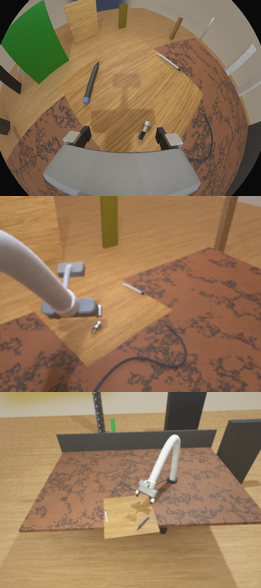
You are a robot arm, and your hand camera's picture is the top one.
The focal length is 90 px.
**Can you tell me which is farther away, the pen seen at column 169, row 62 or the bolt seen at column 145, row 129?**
the pen

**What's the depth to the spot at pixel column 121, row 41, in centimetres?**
roughly 141.9 centimetres

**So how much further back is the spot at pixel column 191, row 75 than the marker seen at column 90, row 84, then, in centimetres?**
roughly 7.1 centimetres

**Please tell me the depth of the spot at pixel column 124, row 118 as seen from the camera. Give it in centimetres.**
roughly 19.2 centimetres

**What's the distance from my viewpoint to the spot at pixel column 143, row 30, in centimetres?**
roughly 172.2 centimetres

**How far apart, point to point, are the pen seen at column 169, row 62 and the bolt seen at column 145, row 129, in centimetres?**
roughly 23.8 centimetres

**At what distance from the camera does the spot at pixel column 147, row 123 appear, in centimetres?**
roughly 17.4 centimetres

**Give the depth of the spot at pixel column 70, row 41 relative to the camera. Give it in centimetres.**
roughly 138.6 centimetres

